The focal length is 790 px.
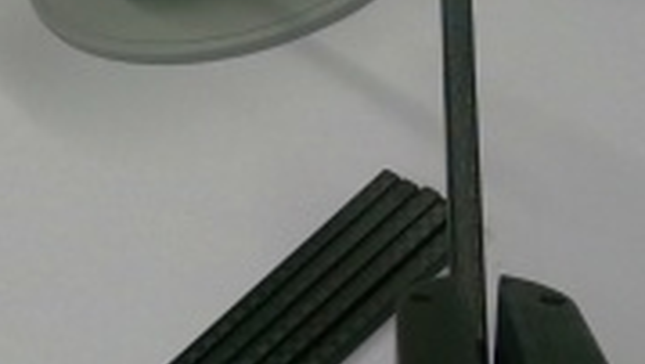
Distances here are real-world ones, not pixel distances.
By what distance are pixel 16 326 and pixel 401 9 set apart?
0.508 ft

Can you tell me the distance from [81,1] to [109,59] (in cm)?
3.3

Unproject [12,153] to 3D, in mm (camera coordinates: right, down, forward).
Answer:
(-96, -8, 259)

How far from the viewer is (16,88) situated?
0.281 meters

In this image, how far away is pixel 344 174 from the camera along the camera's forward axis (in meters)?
0.224

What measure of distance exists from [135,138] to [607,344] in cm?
15.4

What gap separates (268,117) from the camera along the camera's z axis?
0.809 ft

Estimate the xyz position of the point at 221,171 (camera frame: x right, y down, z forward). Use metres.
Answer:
(-0.029, -0.002, 0.235)

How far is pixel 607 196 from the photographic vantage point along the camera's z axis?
0.200 m

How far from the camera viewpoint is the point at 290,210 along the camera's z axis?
0.720 ft

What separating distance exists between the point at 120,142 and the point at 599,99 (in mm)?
145

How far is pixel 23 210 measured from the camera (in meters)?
0.241

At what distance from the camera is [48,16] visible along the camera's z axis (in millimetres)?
300

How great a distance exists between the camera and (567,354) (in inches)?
3.05

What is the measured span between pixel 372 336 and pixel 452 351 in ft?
0.348

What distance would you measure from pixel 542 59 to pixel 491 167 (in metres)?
0.046

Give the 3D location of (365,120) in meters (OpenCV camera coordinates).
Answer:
(0.014, -0.018, 0.237)

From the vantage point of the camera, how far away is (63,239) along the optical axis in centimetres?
22.9
